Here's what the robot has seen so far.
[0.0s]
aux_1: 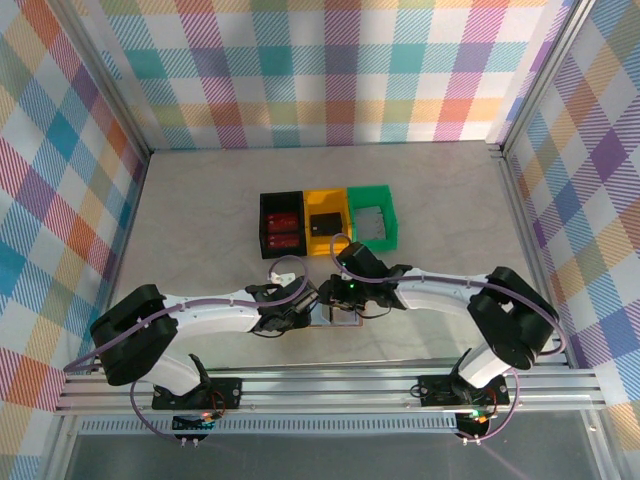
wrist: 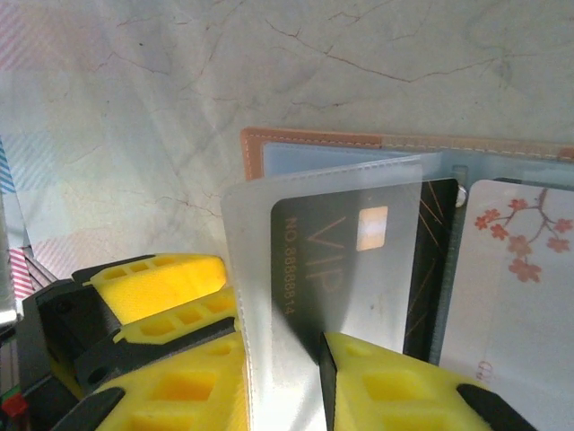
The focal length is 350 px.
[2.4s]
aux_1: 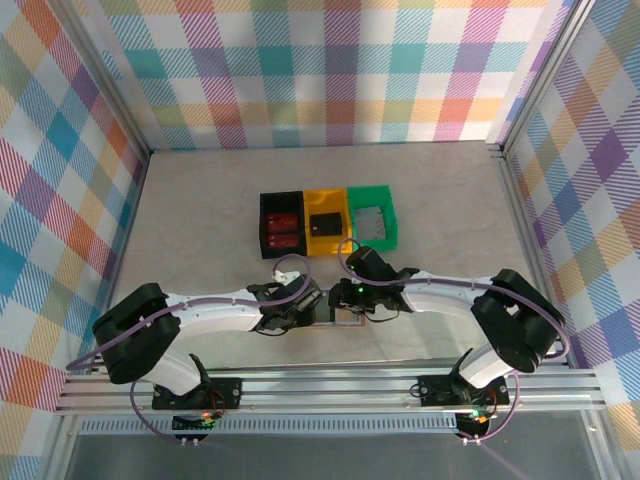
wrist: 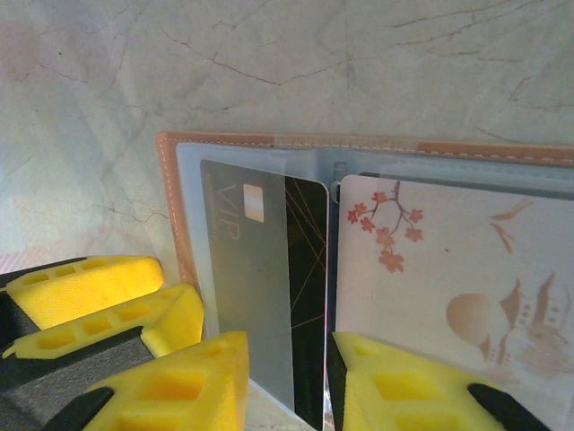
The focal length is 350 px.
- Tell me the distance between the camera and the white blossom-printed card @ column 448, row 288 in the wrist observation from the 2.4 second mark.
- approx. 84 mm
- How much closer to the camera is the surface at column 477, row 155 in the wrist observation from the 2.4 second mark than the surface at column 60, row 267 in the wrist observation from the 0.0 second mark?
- 344 mm
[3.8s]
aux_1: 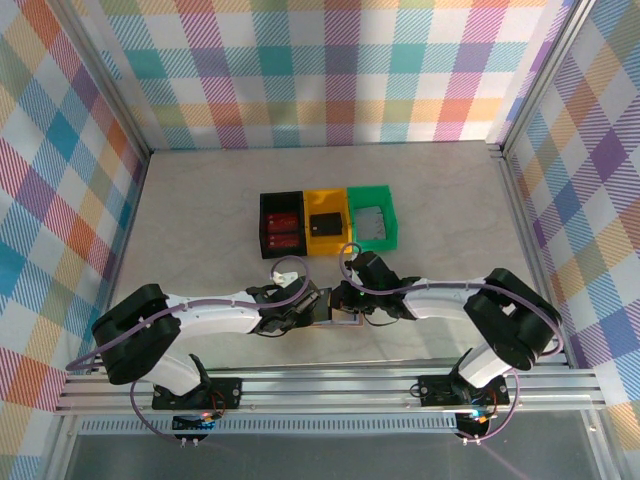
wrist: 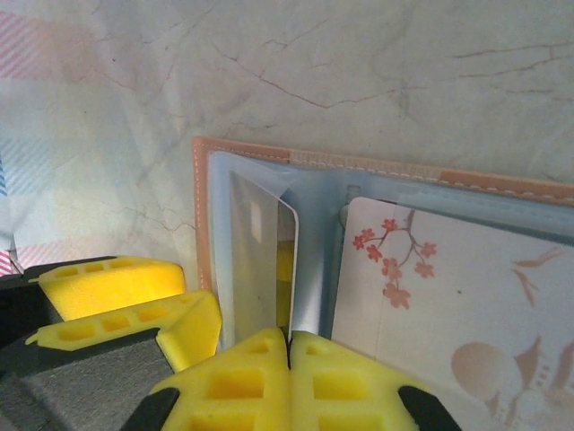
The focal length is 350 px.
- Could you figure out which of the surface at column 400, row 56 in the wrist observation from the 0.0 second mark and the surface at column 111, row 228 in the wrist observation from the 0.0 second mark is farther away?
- the surface at column 111, row 228 in the wrist observation from the 0.0 second mark
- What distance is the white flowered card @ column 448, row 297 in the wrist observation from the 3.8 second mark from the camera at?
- approx. 76 mm
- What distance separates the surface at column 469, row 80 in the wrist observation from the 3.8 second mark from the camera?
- approx. 77 mm
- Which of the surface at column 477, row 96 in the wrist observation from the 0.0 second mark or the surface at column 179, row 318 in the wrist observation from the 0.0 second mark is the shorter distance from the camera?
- the surface at column 477, row 96 in the wrist observation from the 0.0 second mark
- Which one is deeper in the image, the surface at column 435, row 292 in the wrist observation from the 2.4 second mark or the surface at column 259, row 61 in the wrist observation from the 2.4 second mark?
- the surface at column 259, row 61 in the wrist observation from the 2.4 second mark
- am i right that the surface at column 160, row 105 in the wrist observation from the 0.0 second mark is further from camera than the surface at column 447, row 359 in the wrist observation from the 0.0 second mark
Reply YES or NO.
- YES
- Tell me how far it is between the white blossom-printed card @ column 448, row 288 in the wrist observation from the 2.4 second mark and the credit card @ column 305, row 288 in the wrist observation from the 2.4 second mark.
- approx. 40 mm
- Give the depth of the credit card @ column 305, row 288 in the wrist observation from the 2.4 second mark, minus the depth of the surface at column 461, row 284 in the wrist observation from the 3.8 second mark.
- 32 mm
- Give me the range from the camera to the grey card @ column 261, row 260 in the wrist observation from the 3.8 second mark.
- approx. 117 mm
